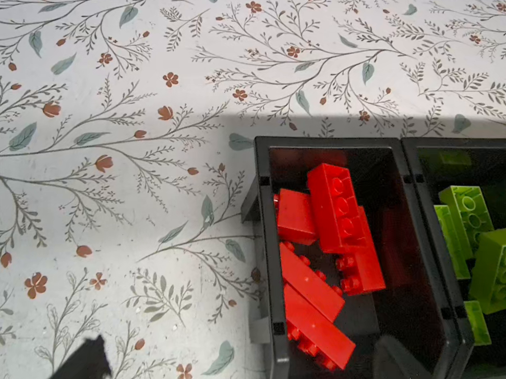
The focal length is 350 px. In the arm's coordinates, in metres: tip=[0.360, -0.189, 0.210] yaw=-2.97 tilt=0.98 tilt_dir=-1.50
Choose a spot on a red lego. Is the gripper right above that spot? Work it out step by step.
Red lego: pixel (326, 344)
Spot straight below the gripper: (197, 362)
Gap right in the image ≈ 0.089 m
Gap up in the image ≈ 0.011 m
Image right, in the arm's axes = (cos(yaw), sin(yaw)) = (cos(-2.97), sin(-2.97)) = (-0.985, -0.171)
Image up, in the arm's axes = (-sin(yaw), cos(yaw)) = (0.171, -0.985)
Move = gap right × image right + gap up × image up = 0.089 × (-0.985, -0.171) + 0.011 × (0.171, -0.985) = (-0.086, -0.026) m
Goal = tip + move = (0.360, -0.189) + (-0.086, -0.026) = (0.274, -0.215) m
Distance to move = √((-0.086)² + (-0.026)²) = 0.090 m
Lined up (within 0.02 m)? 0.090 ≥ 0.02, so no
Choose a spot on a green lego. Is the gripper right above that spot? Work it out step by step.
Green lego: pixel (503, 253)
Spot straight below the gripper: (197, 362)
Gap right in the image ≈ 0.239 m
Gap up in the image ≈ 0.072 m
Image right, in the arm's axes = (cos(yaw), sin(yaw)) = (cos(-2.97), sin(-2.97)) = (-0.985, -0.171)
Image up, in the arm's axes = (-sin(yaw), cos(yaw)) = (0.171, -0.985)
Move = gap right × image right + gap up × image up = 0.239 × (-0.985, -0.171) + 0.072 × (0.171, -0.985) = (-0.223, -0.112) m
Goal = tip + move = (0.360, -0.189) + (-0.223, -0.112) = (0.137, -0.301) m
Distance to move = √((-0.223)² + (-0.112)²) = 0.250 m
Lined up (within 0.02 m)? 0.250 ≥ 0.02, so no
